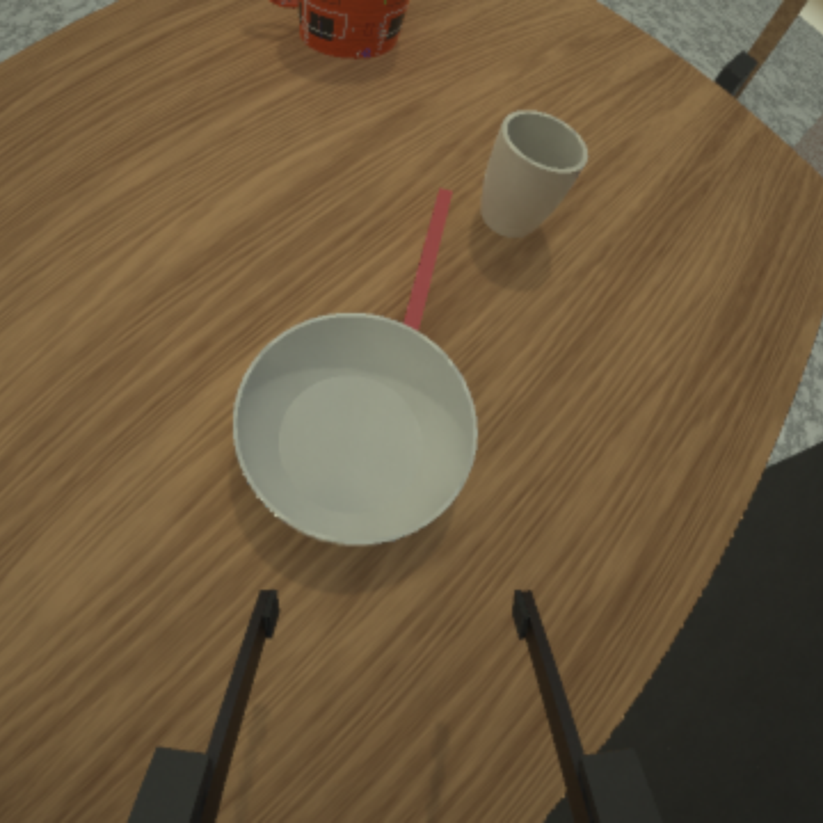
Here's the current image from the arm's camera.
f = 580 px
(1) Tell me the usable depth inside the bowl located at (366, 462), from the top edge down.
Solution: 0.031 m
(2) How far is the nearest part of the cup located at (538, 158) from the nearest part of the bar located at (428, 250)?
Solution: 0.019 m
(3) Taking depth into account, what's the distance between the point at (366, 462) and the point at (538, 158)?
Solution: 0.225 m
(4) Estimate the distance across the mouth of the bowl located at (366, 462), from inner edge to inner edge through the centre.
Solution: 0.110 m
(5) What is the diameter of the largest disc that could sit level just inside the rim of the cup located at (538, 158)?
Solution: 0.048 m
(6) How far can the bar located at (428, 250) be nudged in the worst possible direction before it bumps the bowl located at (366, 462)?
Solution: 0.012 m
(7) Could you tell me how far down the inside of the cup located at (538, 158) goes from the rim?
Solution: 0.064 m
